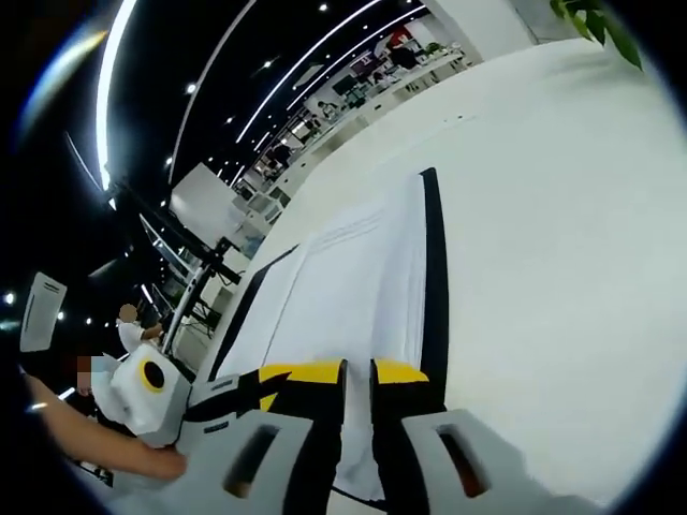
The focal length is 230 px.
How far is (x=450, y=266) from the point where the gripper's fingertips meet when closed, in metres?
0.091

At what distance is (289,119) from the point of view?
4.868 metres

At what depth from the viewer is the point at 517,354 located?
83 millimetres

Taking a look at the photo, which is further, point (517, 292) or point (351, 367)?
point (351, 367)

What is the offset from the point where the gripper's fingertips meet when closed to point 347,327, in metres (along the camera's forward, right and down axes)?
(0.047, -0.008, -0.010)

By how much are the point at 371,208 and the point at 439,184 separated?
91 mm

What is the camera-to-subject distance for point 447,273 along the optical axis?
5.80 inches

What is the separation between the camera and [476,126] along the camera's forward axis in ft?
0.792

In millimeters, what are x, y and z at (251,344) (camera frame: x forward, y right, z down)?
(291, -146, 121)

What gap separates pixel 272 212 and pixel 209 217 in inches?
63.52

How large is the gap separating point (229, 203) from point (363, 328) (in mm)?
4658

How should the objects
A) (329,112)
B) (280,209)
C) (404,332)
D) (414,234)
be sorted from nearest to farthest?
(404,332) < (414,234) < (280,209) < (329,112)

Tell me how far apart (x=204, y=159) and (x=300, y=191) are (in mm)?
4801

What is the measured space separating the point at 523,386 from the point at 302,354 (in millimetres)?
174

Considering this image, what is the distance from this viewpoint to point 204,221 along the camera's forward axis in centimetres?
361.8

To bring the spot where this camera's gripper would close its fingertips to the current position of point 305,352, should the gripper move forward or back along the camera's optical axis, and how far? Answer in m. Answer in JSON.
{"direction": "forward", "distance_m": 0.063}

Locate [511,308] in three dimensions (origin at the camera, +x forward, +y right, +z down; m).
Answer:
(0.100, 0.087, 0.026)

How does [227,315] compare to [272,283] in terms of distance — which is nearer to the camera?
[272,283]

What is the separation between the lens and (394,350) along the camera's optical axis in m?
0.131

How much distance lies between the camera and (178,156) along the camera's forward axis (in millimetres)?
2900

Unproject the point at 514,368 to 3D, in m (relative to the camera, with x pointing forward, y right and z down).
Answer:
(0.080, 0.079, 0.052)

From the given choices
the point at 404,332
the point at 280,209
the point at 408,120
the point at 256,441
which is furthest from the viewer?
the point at 280,209

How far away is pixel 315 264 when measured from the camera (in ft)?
0.947

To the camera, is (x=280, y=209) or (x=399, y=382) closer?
(x=399, y=382)

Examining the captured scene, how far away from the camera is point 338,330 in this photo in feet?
0.579

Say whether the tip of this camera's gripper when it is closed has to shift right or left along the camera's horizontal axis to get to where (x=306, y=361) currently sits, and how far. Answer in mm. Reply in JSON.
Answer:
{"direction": "left", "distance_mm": 44}

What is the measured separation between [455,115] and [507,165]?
234 mm
